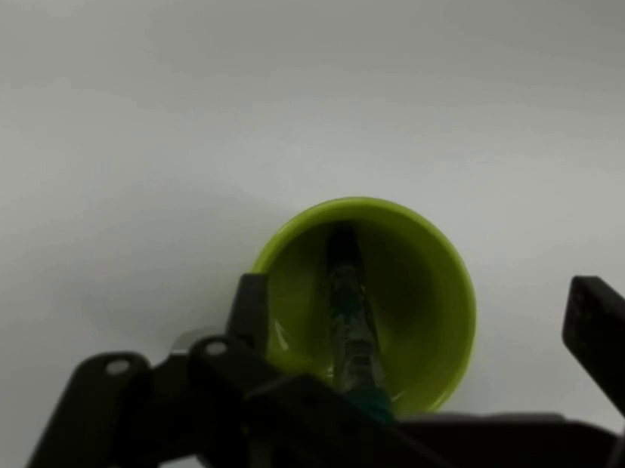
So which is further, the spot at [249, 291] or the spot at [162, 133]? The spot at [162, 133]
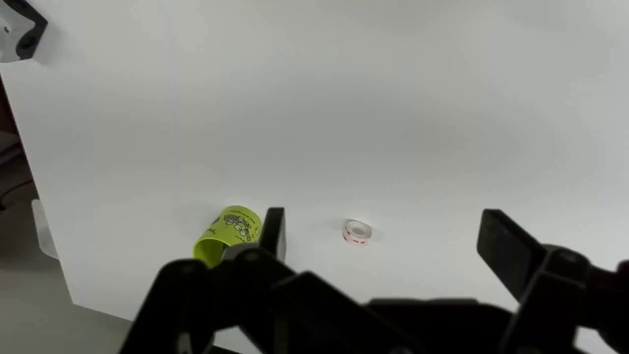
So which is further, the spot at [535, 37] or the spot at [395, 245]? The spot at [395, 245]
